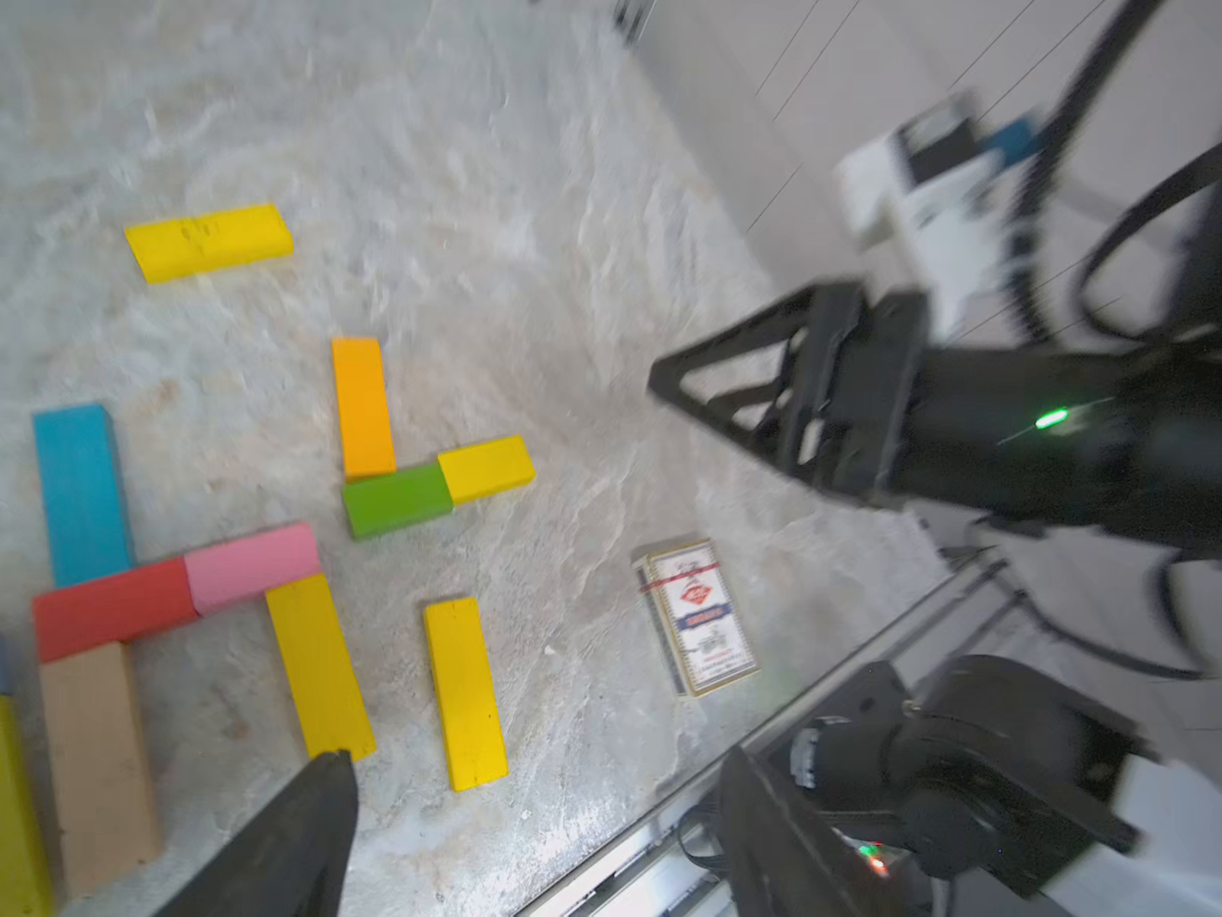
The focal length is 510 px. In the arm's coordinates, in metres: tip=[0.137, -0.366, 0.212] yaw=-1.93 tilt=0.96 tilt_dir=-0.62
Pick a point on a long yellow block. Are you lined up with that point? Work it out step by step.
Long yellow block: pixel (466, 693)
Going straight down, the gripper lands at: (404, 751)
Gap right in the image ≈ 0.029 m
Gap up in the image ≈ 0.027 m
Image right, in the arm's axes = (cos(yaw), sin(yaw)) = (cos(-1.93), sin(-1.93)) = (-0.352, -0.936)
Image up, in the arm's axes = (-sin(yaw), cos(yaw)) = (0.936, -0.352)
Move = gap right × image right + gap up × image up = 0.029 × (-0.352, -0.936) + 0.027 × (0.936, -0.352) = (0.015, -0.037) m
New position = tip + move = (0.137, -0.366) + (0.015, -0.037) = (0.152, -0.403) m
Distance to move = √(0.015² + (-0.037)²) = 0.040 m
Lined up (within 0.02 m)? 0.040 ≥ 0.02, so no
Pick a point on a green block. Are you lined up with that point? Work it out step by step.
Green block: pixel (396, 501)
Going straight down, the gripper lands at: (404, 751)
Gap right in the image ≈ -0.021 m
Gap up in the image ≈ 0.126 m
Image right, in the arm's axes = (cos(yaw), sin(yaw)) = (cos(-1.93), sin(-1.93)) = (-0.352, -0.936)
Image up, in the arm's axes = (-sin(yaw), cos(yaw)) = (0.936, -0.352)
Move = gap right × image right + gap up × image up = -0.021 × (-0.352, -0.936) + 0.126 × (0.936, -0.352) = (0.125, -0.025) m
New position = tip + move = (0.137, -0.366) + (0.125, -0.025) = (0.262, -0.391) m
Distance to move = √(0.125² + (-0.025)²) = 0.127 m
Lined up (within 0.02 m)? 0.127 ≥ 0.02, so no
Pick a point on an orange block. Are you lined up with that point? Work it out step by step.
Orange block: pixel (362, 406)
Going straight down, the gripper lands at: (404, 751)
Gap right in the image ≈ -0.048 m
Gap up in the image ≈ 0.183 m
Image right, in the arm's axes = (cos(yaw), sin(yaw)) = (cos(-1.93), sin(-1.93)) = (-0.352, -0.936)
Image up, in the arm's axes = (-sin(yaw), cos(yaw)) = (0.936, -0.352)
Move = gap right × image right + gap up × image up = -0.048 × (-0.352, -0.936) + 0.183 × (0.936, -0.352) = (0.188, -0.019) m
New position = tip + move = (0.137, -0.366) + (0.188, -0.019) = (0.325, -0.385) m
Distance to move = √(0.188² + (-0.019)²) = 0.189 m
Lined up (within 0.02 m)? 0.189 ≥ 0.02, so no
